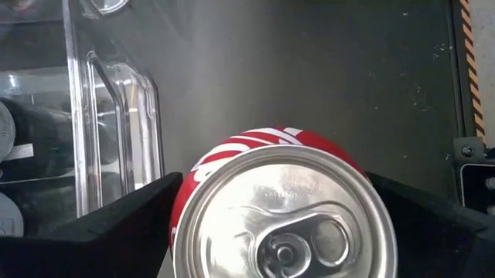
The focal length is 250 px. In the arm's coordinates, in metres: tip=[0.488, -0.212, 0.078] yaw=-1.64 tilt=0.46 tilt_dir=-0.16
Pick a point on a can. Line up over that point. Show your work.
Can: pixel (281, 215)
Where the gripper would land: (272, 185)
Gap right in the picture ≈ -0.004 m
Gap up in the picture ≈ -0.005 m
Picture right, in the arm's axes = (cos(yaw), sin(yaw)) = (cos(-1.64), sin(-1.64)) = (-0.069, -0.998)
Picture up, in the arm's axes = (-sin(yaw), cos(yaw)) = (0.998, -0.069)
Move = gap right * picture right + gap up * picture up = -0.004 * (-0.069, -0.998) + (-0.005) * (0.998, -0.069) = (-0.005, 0.004) m
Target = tip + move = (0.488, -0.212) + (-0.005, 0.004) = (0.483, -0.208) m
Length of the move = sqrt((-0.005)^2 + 0.004^2) = 0.006 m
Lined up before the move (within 0.02 m)? 0.006 < 0.02, so yes
